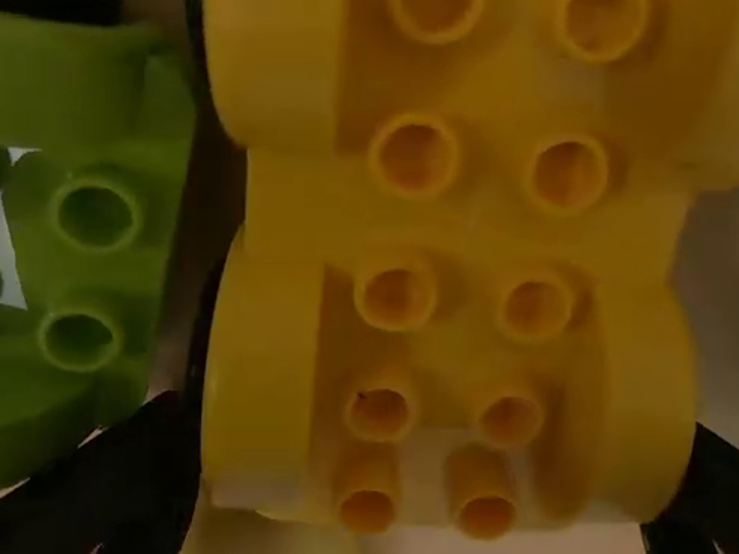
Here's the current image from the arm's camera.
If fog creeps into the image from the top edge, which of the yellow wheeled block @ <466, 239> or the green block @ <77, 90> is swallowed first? the green block
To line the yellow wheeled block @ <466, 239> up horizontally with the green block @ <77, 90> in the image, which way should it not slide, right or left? right
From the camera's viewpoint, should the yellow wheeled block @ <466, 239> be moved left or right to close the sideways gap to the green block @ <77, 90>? left
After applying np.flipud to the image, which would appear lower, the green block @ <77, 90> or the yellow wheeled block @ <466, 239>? the green block
